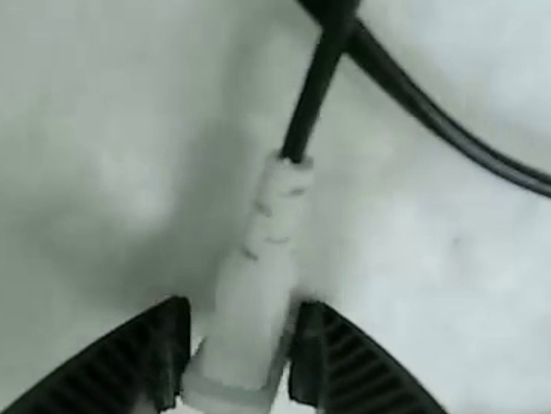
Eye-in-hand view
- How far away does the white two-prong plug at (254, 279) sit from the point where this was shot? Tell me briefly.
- Close to 4.2 inches.
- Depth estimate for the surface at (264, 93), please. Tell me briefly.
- Looks like 4.1 inches.
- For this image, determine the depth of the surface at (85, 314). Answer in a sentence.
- The camera is 4.7 inches from the surface at (85, 314).
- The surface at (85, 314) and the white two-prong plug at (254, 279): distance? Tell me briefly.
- About 1.3 inches apart.
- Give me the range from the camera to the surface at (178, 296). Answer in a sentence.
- Its depth is about 4.6 inches.
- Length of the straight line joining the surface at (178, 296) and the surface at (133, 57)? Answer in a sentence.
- The distance is about 1.6 inches.
